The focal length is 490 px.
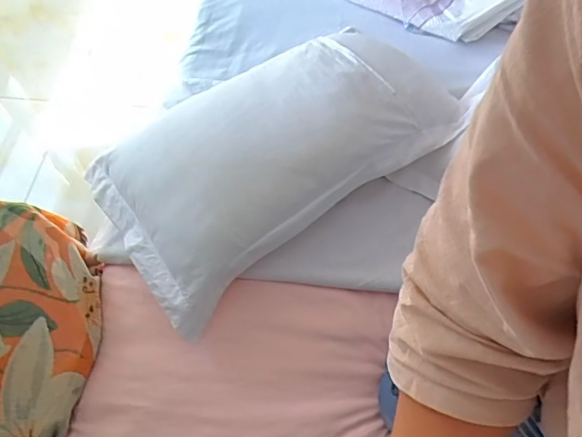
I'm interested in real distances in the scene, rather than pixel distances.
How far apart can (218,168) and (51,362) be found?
0.41 meters

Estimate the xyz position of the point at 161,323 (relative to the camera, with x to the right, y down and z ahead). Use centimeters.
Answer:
(-22.7, 18.5, 85.8)

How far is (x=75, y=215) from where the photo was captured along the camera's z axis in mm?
1806

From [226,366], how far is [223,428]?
0.315ft

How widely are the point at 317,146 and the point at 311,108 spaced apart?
75 mm

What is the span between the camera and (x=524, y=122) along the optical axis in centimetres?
18.7

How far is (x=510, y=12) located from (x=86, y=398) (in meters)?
1.21

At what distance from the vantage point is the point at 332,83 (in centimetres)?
89.7

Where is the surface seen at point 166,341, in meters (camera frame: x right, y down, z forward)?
(-0.215, 0.212, 0.840)

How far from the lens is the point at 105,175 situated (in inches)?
37.19

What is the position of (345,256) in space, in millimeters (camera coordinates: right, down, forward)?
(100, 68, 882)

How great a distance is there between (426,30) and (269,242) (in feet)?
2.34

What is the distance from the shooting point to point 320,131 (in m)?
0.85

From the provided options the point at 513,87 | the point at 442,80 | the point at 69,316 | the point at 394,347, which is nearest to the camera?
the point at 513,87

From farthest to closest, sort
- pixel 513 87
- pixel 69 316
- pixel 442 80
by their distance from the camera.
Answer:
pixel 442 80
pixel 69 316
pixel 513 87

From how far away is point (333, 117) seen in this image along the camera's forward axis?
866mm

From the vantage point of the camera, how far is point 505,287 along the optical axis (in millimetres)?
235

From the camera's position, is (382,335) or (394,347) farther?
(382,335)

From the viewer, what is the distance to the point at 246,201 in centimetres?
81.5

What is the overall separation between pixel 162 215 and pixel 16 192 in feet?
3.68

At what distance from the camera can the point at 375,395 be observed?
2.723 ft

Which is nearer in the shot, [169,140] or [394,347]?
[394,347]

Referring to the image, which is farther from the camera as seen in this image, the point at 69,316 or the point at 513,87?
the point at 69,316
